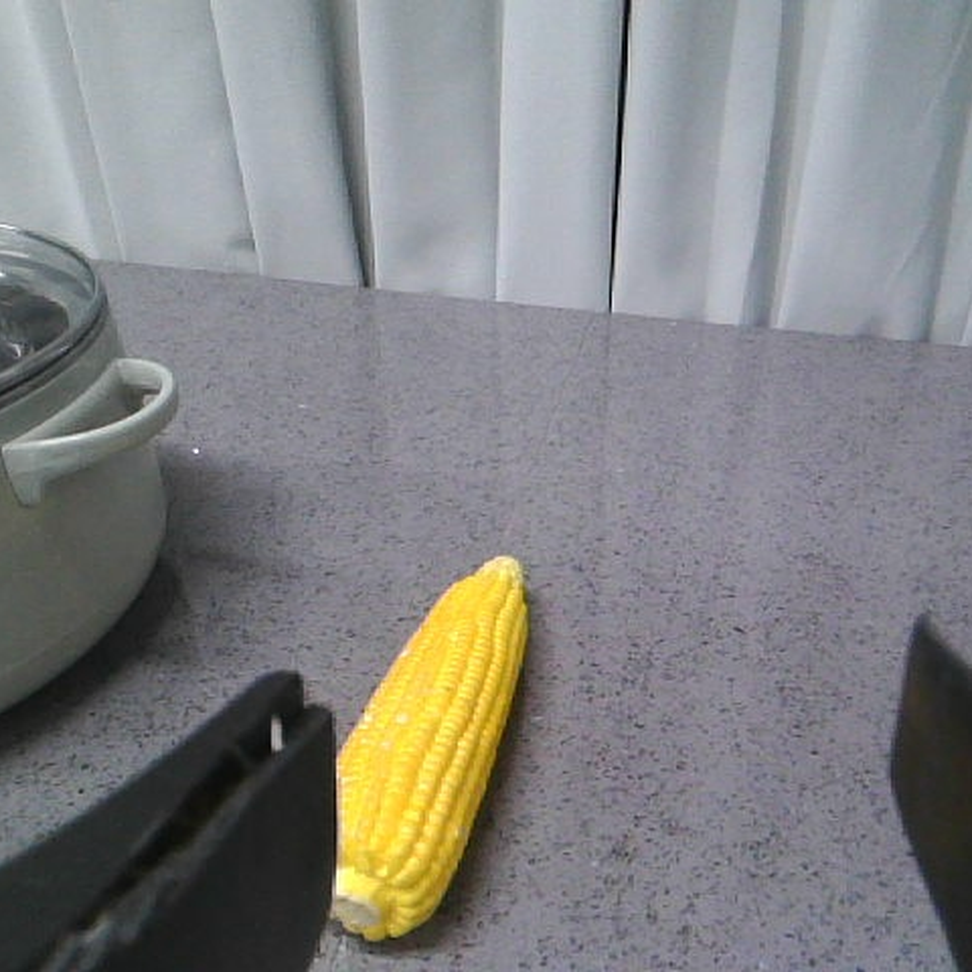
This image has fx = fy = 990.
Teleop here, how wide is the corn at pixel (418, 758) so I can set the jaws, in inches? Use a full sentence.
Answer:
The span of the corn at pixel (418, 758) from edge to edge is 1.9 in.
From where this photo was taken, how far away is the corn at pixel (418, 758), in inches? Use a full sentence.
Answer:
Relative to the camera, the corn at pixel (418, 758) sits at a depth of 13.0 in.
